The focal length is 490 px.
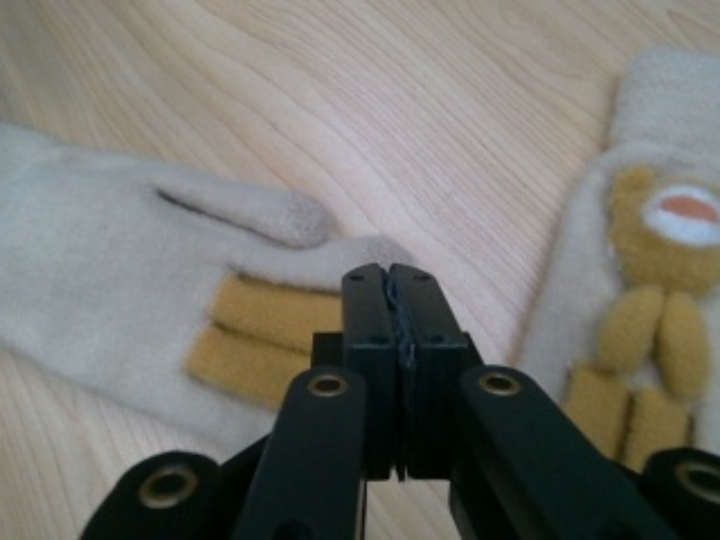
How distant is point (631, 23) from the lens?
0.226 meters

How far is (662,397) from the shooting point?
0.145 m

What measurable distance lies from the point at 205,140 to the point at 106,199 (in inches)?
2.13

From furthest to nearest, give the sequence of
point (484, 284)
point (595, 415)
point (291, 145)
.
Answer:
point (291, 145)
point (484, 284)
point (595, 415)

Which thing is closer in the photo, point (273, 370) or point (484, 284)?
point (273, 370)

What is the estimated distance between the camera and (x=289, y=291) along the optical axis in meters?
0.159

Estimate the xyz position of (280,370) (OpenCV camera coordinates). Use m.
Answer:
(-0.025, 0.031, 0.150)

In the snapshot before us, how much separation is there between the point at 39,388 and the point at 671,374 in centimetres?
19.8

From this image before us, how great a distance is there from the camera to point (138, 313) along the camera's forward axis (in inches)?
6.03

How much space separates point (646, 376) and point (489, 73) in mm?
138

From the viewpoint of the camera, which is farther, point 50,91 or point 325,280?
point 50,91

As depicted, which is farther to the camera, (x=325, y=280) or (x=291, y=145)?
(x=291, y=145)

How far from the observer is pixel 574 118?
0.205m

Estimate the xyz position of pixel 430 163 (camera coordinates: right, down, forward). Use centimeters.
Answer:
(2.8, -4.2, 19.6)

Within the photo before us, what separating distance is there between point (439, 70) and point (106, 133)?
0.476 ft

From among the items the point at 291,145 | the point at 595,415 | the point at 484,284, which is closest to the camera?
the point at 595,415

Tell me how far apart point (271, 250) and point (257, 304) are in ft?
0.071

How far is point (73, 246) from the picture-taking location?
0.497 ft

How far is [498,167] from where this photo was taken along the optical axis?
19.5 cm

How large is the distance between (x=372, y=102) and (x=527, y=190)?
0.242 feet

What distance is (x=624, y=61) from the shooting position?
0.712 feet

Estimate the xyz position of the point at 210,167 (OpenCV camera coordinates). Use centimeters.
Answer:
(-6.0, -4.1, 19.4)

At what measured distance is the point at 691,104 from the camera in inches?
7.91
